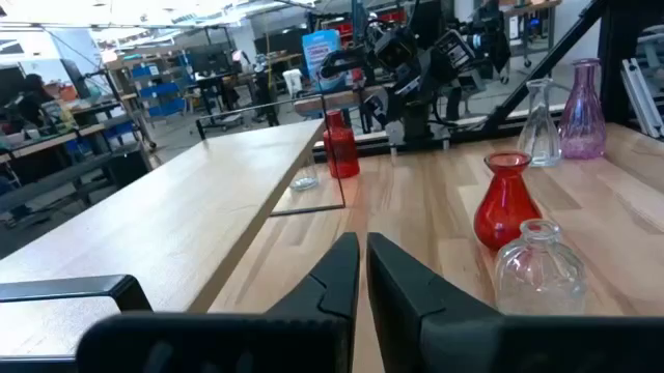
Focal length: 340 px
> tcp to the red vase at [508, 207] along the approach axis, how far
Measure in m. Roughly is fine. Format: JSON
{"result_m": 0.21}
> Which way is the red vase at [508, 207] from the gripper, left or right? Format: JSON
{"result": "right"}
